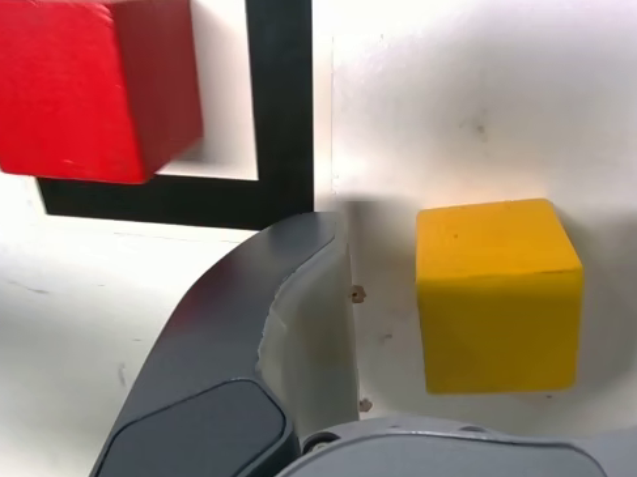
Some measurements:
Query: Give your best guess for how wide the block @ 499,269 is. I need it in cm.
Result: 3.8 cm
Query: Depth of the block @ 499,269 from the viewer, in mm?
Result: 123 mm
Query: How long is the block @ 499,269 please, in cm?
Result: 5.4 cm
